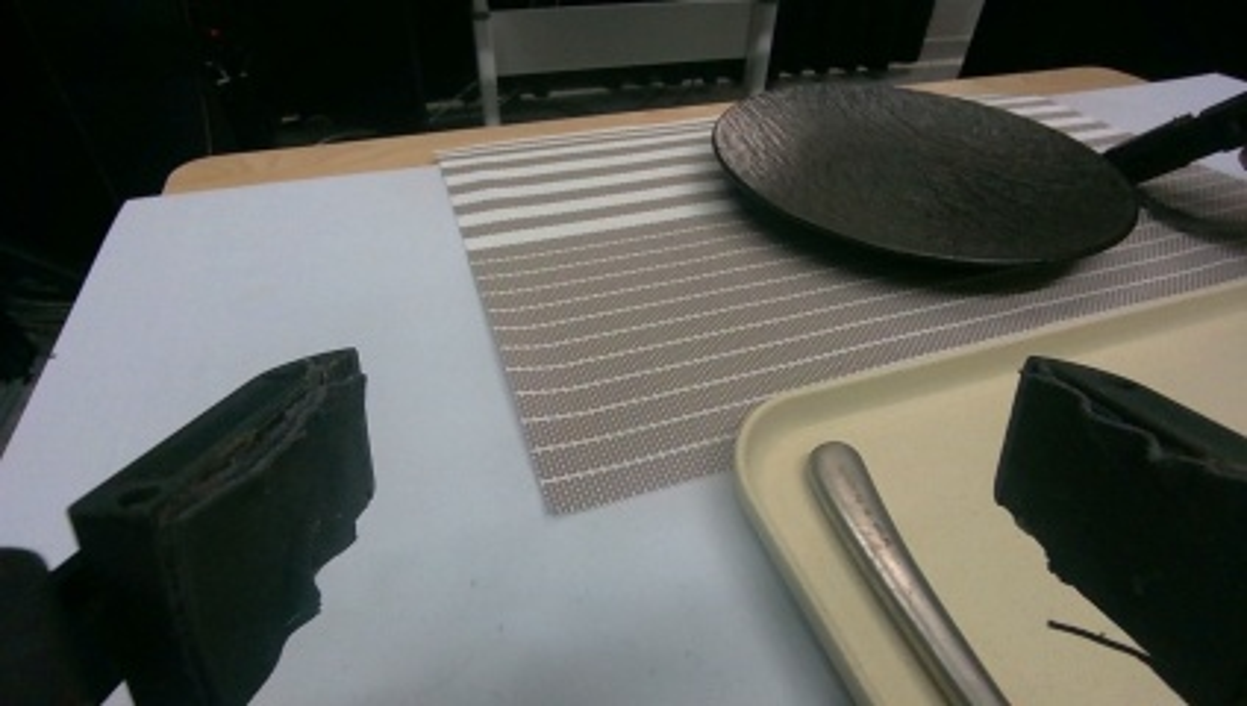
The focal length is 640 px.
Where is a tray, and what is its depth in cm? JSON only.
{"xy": [919, 413], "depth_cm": 21.8}
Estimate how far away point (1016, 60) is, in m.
1.332
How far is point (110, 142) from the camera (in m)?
1.047
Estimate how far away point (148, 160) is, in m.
1.109
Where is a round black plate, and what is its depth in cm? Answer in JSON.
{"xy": [924, 175], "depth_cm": 34.7}
